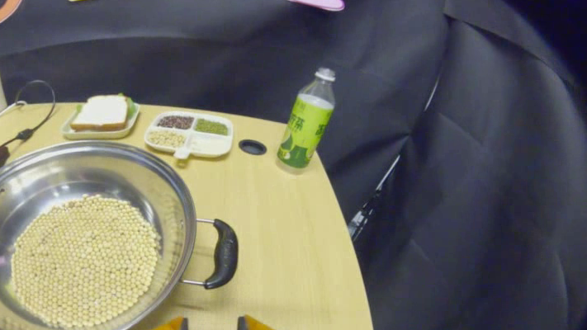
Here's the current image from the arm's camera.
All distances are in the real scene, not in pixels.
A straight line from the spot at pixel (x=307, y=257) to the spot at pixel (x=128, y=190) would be 24.4 cm long.
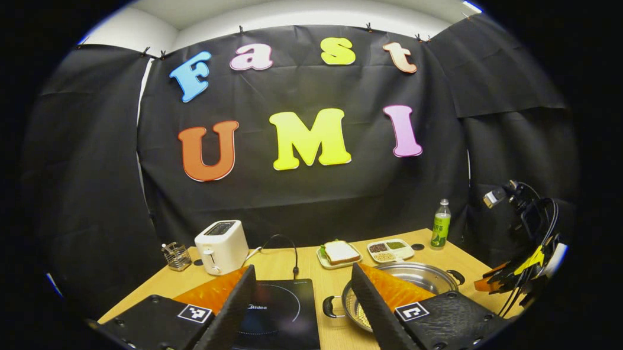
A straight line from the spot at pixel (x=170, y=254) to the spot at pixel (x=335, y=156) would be 77.4 cm long.
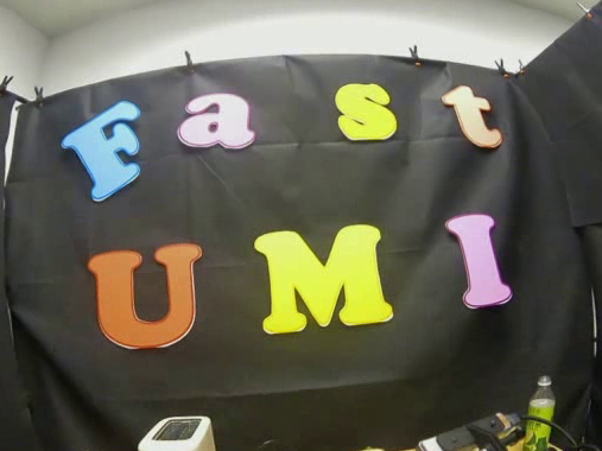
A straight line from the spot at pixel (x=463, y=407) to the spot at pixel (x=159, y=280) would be 89.8 cm long.
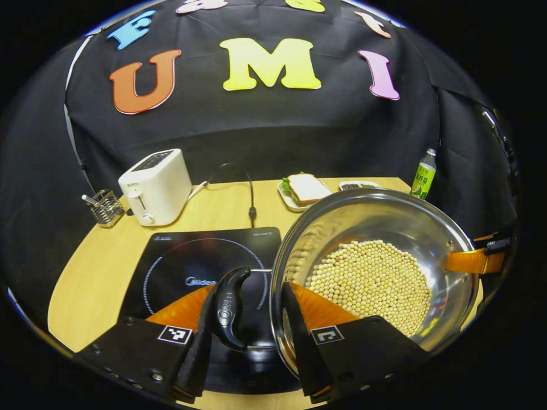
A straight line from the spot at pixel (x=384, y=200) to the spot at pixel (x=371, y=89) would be 63.9 cm long.
